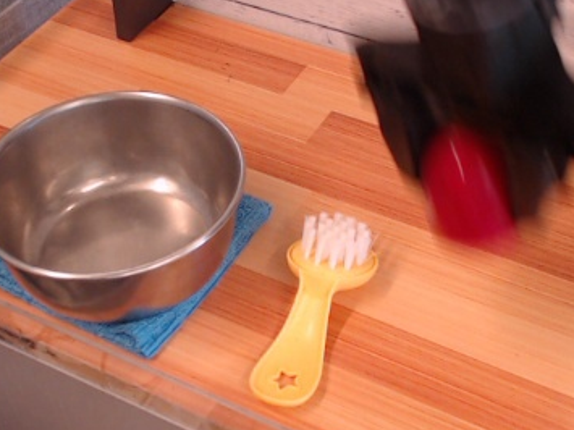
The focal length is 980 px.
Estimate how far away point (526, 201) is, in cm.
35.4
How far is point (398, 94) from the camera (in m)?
0.36
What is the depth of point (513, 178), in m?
0.35
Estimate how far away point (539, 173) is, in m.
0.34
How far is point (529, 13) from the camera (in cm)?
32.5
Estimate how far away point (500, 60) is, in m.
0.32
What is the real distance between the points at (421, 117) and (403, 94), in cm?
1.5
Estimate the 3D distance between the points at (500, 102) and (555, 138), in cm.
2.2
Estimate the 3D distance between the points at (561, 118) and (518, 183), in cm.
3.5
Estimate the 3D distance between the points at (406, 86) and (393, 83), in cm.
0.5
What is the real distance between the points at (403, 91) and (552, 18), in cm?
5.8
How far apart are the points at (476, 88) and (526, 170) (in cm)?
3.5
